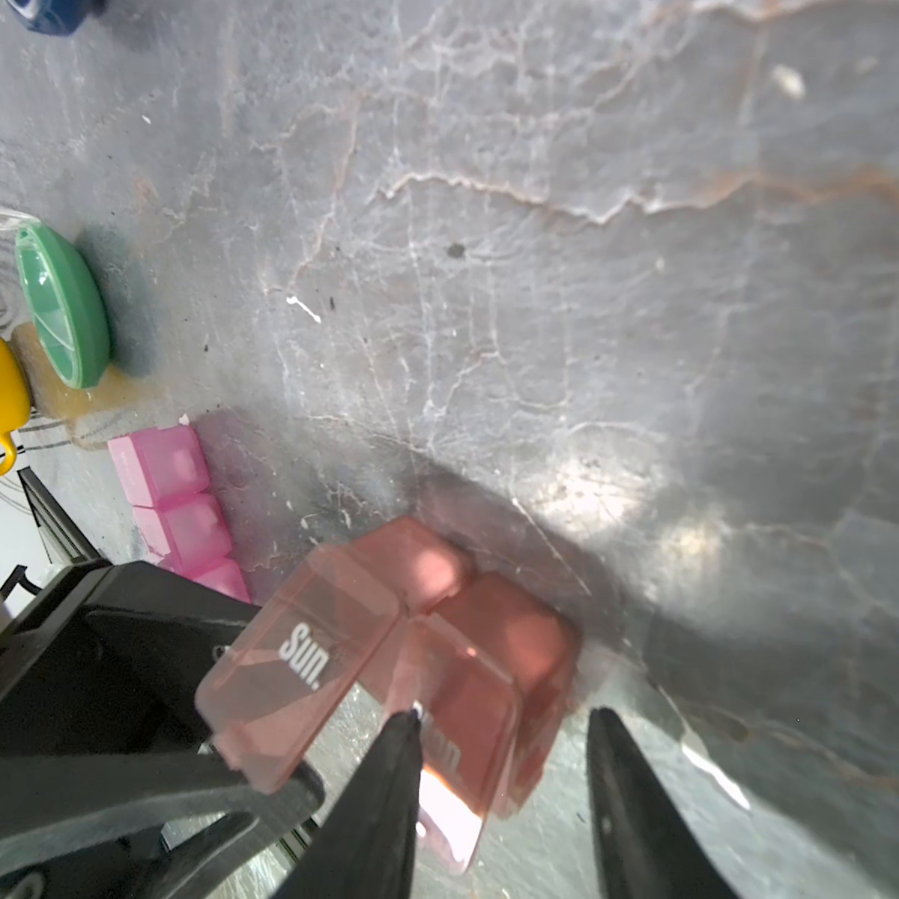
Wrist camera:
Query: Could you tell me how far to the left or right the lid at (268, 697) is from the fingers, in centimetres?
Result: Left by 4.5 centimetres
